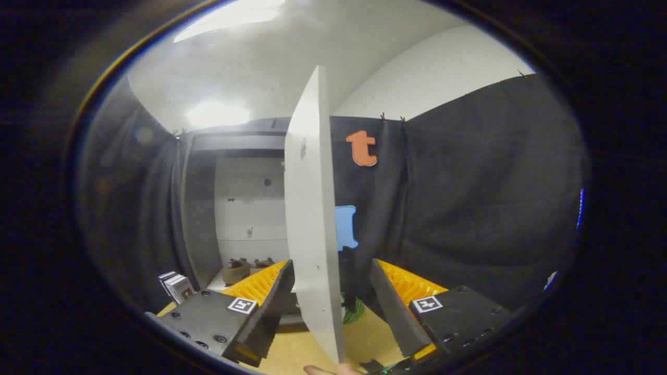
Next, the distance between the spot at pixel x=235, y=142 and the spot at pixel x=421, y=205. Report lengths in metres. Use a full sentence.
The spot at pixel x=235, y=142 and the spot at pixel x=421, y=205 sit about 1.031 m from each other.

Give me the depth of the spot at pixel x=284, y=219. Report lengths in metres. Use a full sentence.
Measured from the camera, the spot at pixel x=284, y=219 is 0.790 m away.

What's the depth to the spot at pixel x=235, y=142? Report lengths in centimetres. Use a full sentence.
Looking through the camera, the spot at pixel x=235, y=142 is about 42.9 cm away.

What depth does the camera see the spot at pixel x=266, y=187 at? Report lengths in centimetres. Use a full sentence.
The spot at pixel x=266, y=187 has a depth from the camera of 78.1 cm.

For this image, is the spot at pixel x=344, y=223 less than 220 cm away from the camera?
Yes.

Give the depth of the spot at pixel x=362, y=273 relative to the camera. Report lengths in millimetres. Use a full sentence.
In this image, the depth of the spot at pixel x=362, y=273 is roughly 1023 mm.

